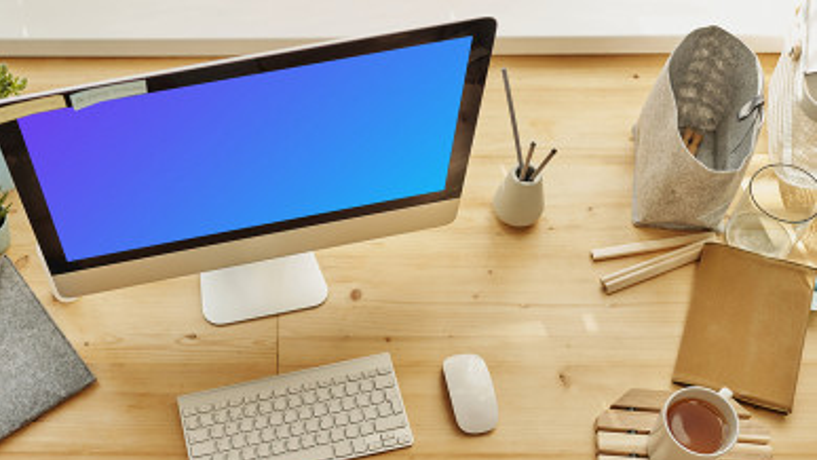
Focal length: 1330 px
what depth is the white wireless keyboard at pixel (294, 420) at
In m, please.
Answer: Around 1.646 m.
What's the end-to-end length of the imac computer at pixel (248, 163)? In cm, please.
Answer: Around 52.2 cm.
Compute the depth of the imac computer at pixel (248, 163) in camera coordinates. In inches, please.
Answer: Around 59.8 in.
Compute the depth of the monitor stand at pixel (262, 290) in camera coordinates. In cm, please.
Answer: Around 174.1 cm.
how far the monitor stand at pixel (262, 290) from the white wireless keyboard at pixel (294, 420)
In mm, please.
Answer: Around 195 mm.
